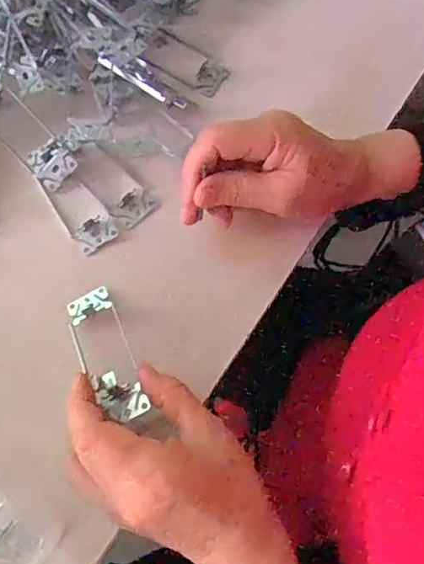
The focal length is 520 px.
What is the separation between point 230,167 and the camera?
0.36 meters

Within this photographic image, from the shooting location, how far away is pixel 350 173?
364 mm

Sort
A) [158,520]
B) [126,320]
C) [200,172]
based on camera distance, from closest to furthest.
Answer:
[158,520] < [200,172] < [126,320]

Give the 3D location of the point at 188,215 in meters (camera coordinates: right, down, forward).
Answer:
(-0.019, -0.049, 0.384)

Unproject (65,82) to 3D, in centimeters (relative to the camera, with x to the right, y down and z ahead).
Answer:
(-12.3, -16.6, 42.0)

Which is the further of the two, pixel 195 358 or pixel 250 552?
pixel 195 358

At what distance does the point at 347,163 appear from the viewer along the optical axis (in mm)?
365

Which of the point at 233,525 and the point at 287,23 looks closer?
the point at 233,525

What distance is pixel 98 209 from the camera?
40.9 cm

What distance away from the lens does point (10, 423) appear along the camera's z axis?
34.7 cm

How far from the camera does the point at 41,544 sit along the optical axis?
310mm

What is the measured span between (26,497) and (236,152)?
262 millimetres

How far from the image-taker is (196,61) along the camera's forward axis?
0.45m

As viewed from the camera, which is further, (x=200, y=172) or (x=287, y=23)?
(x=287, y=23)

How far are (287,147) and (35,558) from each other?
30.6 cm

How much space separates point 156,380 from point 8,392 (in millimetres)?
111

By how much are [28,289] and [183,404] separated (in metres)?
0.16

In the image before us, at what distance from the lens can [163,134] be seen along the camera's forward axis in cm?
43.1

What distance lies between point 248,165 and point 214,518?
223mm

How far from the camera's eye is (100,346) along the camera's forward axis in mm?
382

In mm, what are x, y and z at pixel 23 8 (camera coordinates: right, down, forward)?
(-151, -217, 398)

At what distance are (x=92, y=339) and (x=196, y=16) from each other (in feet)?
1.01

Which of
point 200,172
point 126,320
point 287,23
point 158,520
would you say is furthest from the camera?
point 287,23
